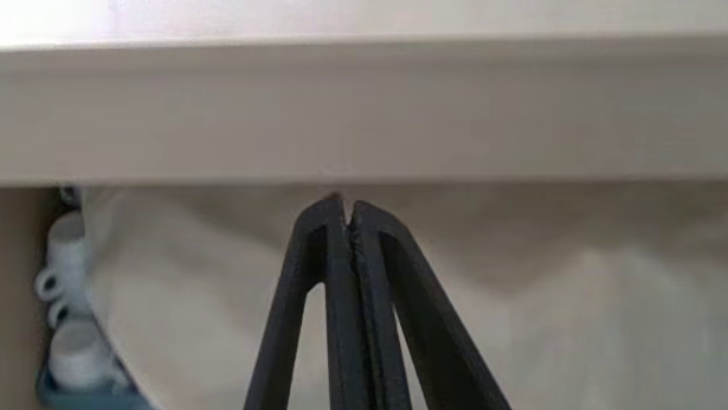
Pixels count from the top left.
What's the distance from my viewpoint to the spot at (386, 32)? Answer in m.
0.451
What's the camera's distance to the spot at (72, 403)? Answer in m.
0.802
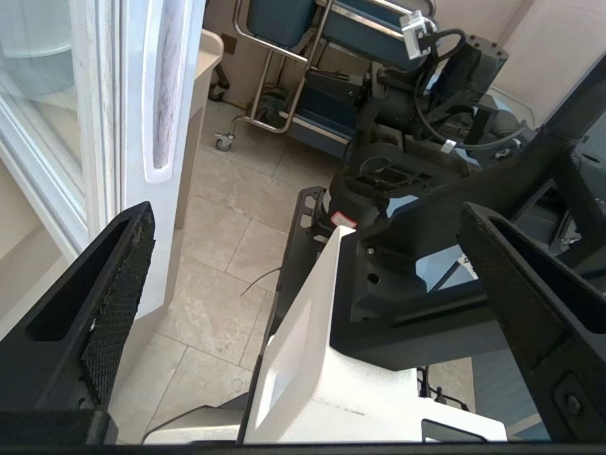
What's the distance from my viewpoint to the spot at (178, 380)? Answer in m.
1.230
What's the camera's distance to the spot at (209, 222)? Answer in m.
1.679
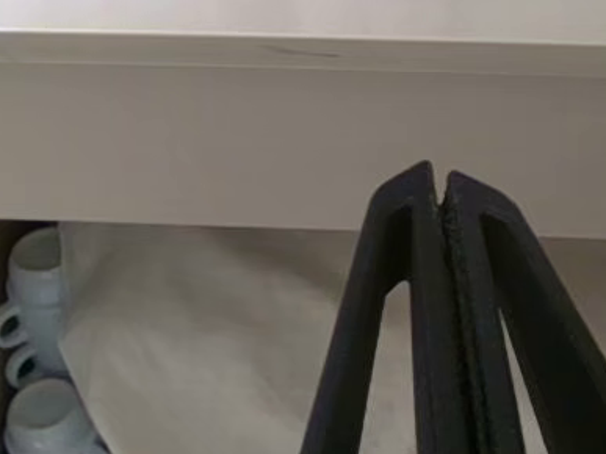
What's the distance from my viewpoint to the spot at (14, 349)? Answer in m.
0.829
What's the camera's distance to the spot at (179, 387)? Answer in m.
0.718
